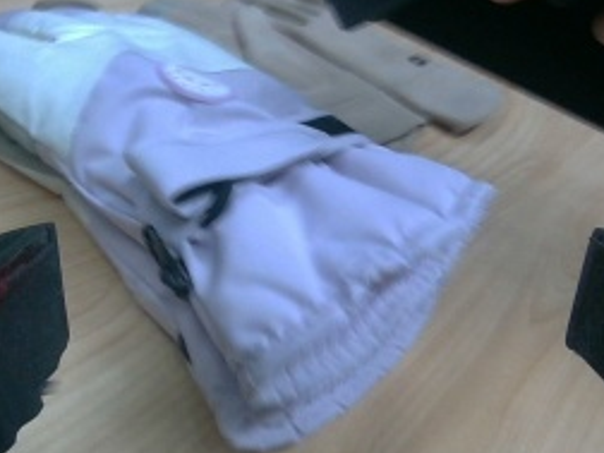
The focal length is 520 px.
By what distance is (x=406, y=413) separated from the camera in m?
0.195

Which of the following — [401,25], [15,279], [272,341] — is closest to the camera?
[15,279]

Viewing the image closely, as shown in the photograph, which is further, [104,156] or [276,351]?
[104,156]

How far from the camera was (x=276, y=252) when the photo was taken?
0.494 ft

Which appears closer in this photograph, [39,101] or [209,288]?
[209,288]

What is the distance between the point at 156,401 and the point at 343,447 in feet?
0.217

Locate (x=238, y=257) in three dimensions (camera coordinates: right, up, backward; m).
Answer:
(-0.018, -0.009, -0.149)

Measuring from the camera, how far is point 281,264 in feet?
0.489

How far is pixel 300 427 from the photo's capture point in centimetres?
17.1

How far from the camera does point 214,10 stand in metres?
0.407

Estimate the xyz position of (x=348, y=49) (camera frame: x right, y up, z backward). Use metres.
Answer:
(0.035, 0.137, -0.405)

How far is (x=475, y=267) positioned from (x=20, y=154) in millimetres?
225

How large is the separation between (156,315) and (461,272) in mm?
150

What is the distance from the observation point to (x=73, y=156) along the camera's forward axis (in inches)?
7.63

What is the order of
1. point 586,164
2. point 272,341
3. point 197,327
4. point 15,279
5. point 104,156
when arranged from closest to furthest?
point 15,279 → point 272,341 → point 197,327 → point 104,156 → point 586,164

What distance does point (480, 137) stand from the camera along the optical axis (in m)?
0.368

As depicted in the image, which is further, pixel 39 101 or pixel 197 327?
pixel 39 101

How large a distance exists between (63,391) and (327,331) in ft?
0.309

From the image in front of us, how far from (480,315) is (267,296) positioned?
135mm

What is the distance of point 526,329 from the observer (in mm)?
241

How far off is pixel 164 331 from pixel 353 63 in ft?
0.886

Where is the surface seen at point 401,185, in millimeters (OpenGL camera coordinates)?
(33, 13, -175)

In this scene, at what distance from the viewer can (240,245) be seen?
0.151 metres
